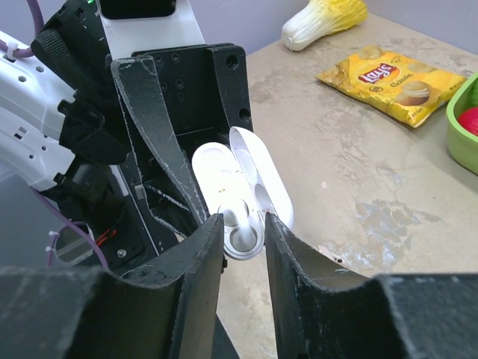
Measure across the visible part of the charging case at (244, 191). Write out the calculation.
Real span ≈ 4.0 cm
Endpoints: (208, 206), (279, 177)
Span in pixels = √((279 − 208)² + (206 − 177)²) = 77 px
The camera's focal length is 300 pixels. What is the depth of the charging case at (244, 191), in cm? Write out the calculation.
Distance from the camera = focal length × real span ÷ span in pixels = 300 × 4.0 ÷ 77 = 15.6 cm
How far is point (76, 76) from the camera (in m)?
0.227
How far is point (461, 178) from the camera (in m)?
0.447
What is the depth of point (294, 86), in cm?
64.6
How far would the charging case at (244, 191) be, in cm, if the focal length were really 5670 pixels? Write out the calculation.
Distance from the camera = focal length × real span ÷ span in pixels = 5670 × 4.0 ÷ 77 = 294.5 cm
